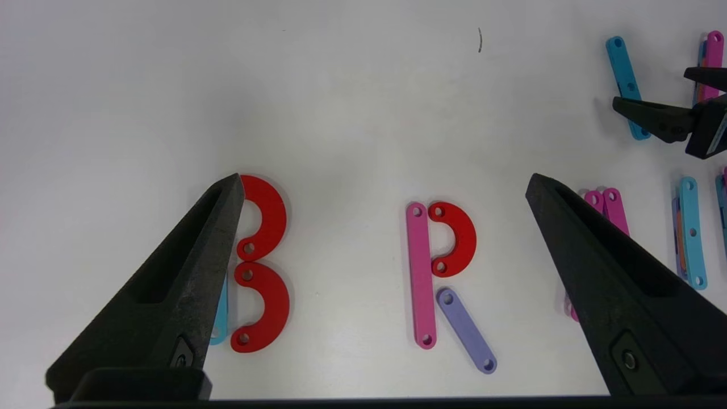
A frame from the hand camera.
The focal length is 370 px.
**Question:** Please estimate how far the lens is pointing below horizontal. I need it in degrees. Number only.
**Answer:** 77

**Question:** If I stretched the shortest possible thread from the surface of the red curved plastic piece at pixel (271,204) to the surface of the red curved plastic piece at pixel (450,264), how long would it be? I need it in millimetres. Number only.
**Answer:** 131

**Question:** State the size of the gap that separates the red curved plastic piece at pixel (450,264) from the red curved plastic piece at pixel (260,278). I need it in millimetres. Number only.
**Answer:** 130

